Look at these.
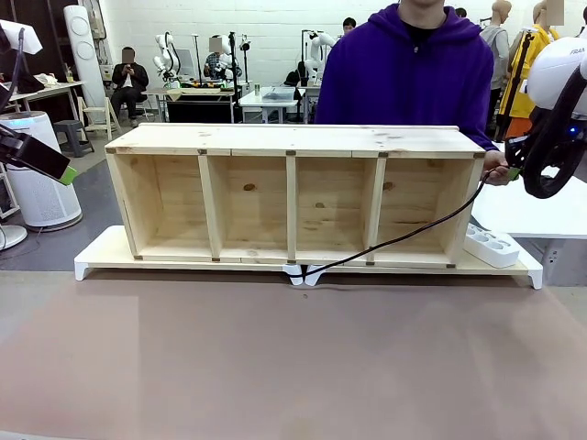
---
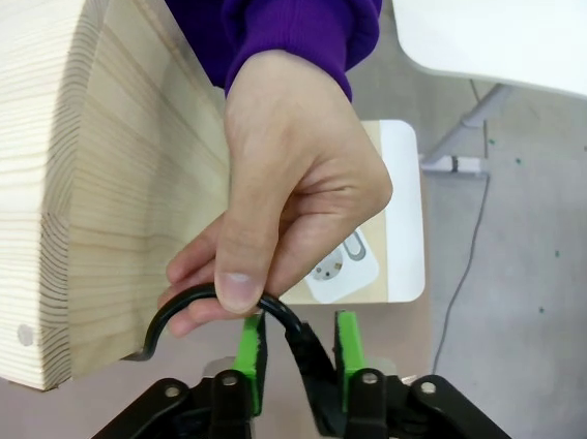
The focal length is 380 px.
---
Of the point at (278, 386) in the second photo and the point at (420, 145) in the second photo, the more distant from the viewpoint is the point at (420, 145) in the second photo.
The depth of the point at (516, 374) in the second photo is 120.6cm.
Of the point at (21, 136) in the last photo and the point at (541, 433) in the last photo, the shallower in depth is the point at (21, 136) in the last photo.
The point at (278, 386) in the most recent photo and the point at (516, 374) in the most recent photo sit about 126.1cm from each other.
